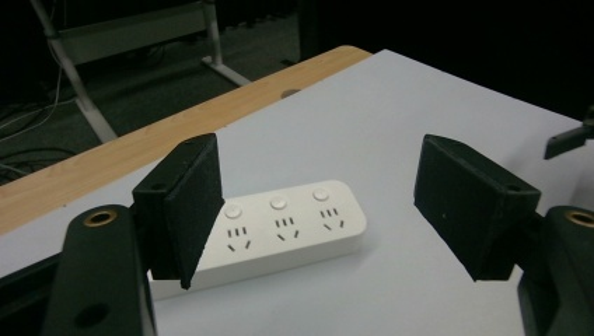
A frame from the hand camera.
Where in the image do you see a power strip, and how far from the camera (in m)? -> 283,227, 0.269 meters
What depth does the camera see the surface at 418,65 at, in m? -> around 0.583 meters
